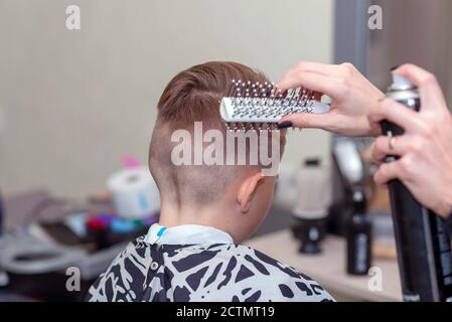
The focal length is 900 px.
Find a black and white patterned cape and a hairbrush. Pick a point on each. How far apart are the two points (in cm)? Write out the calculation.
Black and white patterned cape: at (200, 275), depth ~ 122.0 cm
Hairbrush: at (265, 105), depth ~ 115.4 cm
Difference across the image ~ 24.3 cm
Depth difference = 122.0 - 115.4 = 6.6 cm
Straight-line distance = sqrt(difference across the image**2 + depth difference**2) = sqrt(24.3**2 + 6.6**2) = 25.2 cm
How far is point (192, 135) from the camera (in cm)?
121.8
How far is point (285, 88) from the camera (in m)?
1.172
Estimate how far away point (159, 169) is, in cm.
126.2
